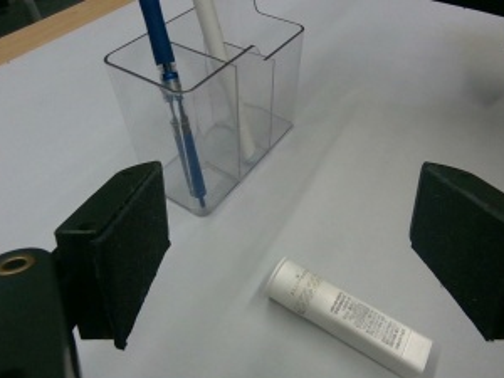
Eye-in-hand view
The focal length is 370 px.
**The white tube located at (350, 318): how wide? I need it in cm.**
2.3

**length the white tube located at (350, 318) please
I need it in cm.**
8.9

